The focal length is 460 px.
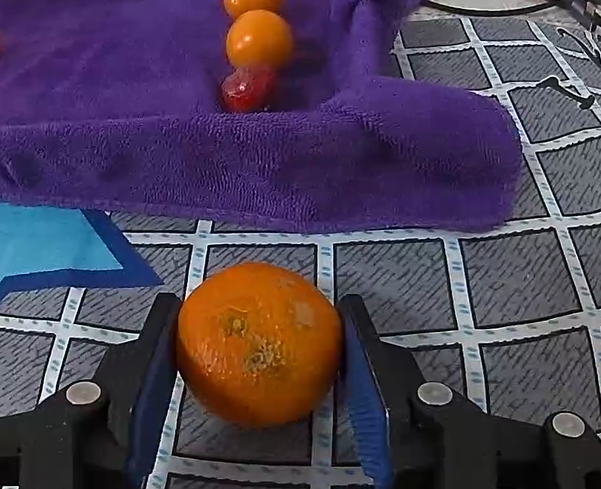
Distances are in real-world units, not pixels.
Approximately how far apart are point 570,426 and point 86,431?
0.284 feet

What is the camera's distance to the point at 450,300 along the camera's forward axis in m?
0.136

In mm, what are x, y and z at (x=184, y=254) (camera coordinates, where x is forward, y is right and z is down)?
(154, -40, 4)

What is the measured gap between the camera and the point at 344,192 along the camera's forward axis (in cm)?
14.7

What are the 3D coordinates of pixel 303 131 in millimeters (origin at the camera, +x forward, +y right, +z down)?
(135, 1, -34)

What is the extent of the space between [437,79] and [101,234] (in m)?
0.164

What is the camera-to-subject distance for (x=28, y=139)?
144 mm

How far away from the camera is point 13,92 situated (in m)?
0.219

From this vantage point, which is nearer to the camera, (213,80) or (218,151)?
(218,151)

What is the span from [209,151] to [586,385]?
13.7cm

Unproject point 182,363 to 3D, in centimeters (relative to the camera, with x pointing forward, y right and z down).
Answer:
(10.2, -2.7, 2.8)

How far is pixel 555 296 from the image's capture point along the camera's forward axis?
131mm

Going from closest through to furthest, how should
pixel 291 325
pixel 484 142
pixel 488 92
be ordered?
1. pixel 291 325
2. pixel 484 142
3. pixel 488 92

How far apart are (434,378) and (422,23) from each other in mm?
197

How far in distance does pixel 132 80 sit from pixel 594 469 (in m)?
0.239

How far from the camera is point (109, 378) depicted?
8.3 cm

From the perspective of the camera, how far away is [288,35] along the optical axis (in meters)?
0.188

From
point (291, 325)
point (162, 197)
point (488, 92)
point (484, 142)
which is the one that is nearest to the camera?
point (291, 325)

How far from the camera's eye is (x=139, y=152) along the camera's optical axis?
5.67 inches

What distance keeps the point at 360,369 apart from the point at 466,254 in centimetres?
6.8

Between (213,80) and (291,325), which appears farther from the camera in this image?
(213,80)

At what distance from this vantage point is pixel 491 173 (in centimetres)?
14.1

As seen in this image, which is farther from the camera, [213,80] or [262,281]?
[213,80]
